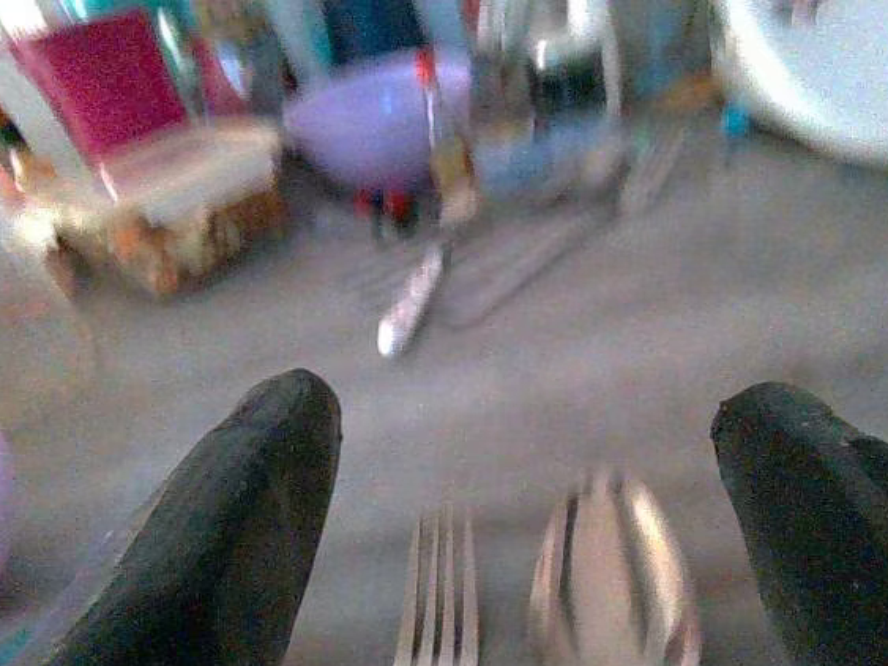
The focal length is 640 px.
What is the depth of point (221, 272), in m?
0.411
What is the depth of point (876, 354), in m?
0.217
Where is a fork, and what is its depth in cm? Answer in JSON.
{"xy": [432, 662], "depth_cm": 16.0}
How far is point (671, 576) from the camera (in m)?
0.159
